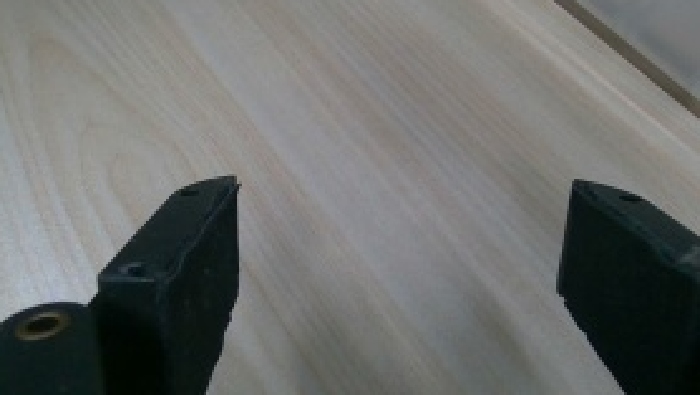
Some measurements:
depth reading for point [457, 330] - 13 cm
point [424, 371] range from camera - 12 cm
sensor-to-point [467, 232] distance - 14 cm
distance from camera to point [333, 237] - 14 cm
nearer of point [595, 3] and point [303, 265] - Point [303, 265]
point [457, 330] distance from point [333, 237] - 4 cm
